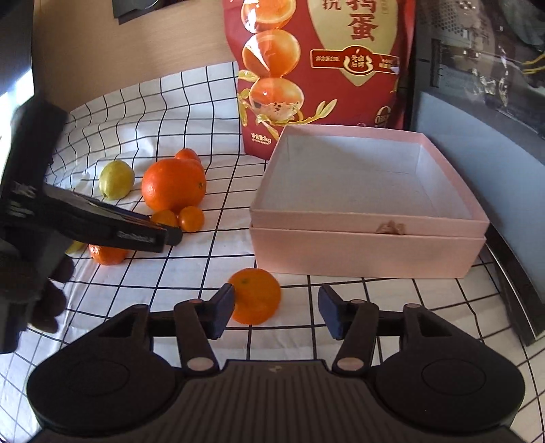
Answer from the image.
<question>Along the camera's viewing axis, how much farther is the tall red snack bag located at x=319, y=68 than point x=461, y=249?
A. 13.5 in B. 24.5 in C. 7.4 in D. 4.1 in</question>
<answer>D.</answer>
<question>Along the camera's viewing axis, how much farther is point x=186, y=166 than the open pink box located at x=368, y=253?
A. 3.3 in B. 1.5 in C. 2.2 in D. 4.9 in</question>
<answer>A.</answer>
<question>Along the camera's viewing axis, how much farther is point x=96, y=64 than point x=194, y=215?
A. 2.8 in B. 5.6 in C. 11.3 in D. 23.0 in</question>
<answer>A.</answer>
<question>Along the camera's viewing axis, how much farther is point x=69, y=288 than the mandarin located at x=254, y=295?
A. 1.9 in B. 1.2 in C. 0.7 in</question>
<answer>A.</answer>
<question>Who's farther from the camera here, point x=377, y=205 or point x=462, y=265?
A. point x=462, y=265 B. point x=377, y=205</question>
<answer>B.</answer>
